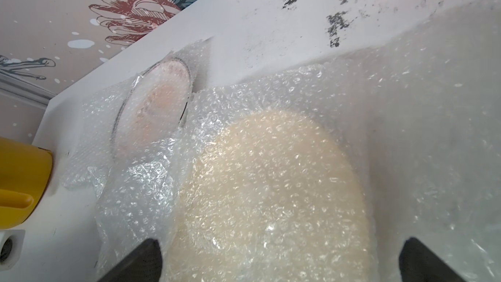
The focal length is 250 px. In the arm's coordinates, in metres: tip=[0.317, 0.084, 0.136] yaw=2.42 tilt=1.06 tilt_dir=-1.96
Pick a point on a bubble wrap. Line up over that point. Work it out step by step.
Bubble wrap: pixel (499, 112)
Going straight down, the gripper lands at: (361, 256)
Gap right in the image ≈ 0.112 m
Gap up in the image ≈ 0.086 m
Image right, in the arm's axes = (cos(yaw), sin(yaw)) = (cos(2.42), sin(2.42)) = (-0.751, 0.661)
Image up, in the arm's axes = (-sin(yaw), cos(yaw)) = (-0.661, -0.751)
Move = gap right · image right + gap up · image up = 0.112 · (-0.751, 0.661) + 0.086 · (-0.661, -0.751) = (-0.141, 0.009) m
New position = tip + move = (0.317, 0.084) + (-0.141, 0.009) = (0.176, 0.093) m
Length of the move = √((-0.141)² + 0.009²) = 0.141 m
Lined up to begin with (within 0.02 m)? 0.141 ≥ 0.02, so no
